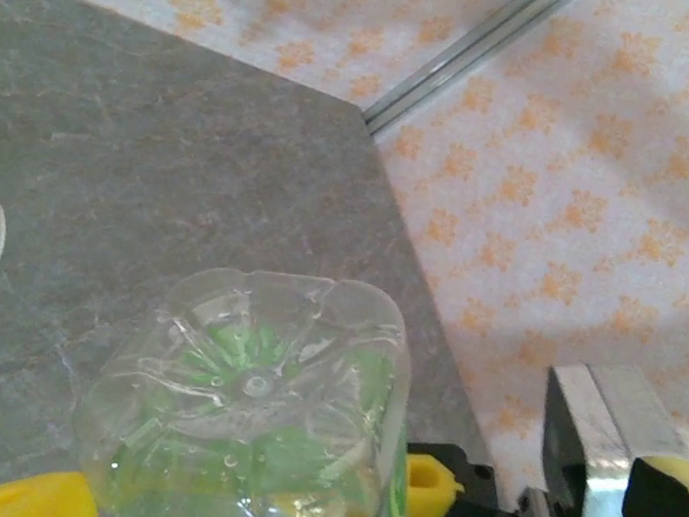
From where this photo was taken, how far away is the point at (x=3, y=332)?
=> 33.4 centimetres
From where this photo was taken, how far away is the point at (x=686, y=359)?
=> 59.1 centimetres
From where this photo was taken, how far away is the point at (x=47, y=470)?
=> 31.8 centimetres
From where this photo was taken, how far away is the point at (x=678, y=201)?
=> 60.2 centimetres
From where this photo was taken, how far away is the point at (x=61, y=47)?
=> 46.2 centimetres
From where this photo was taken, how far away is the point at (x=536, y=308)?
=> 70.0 centimetres
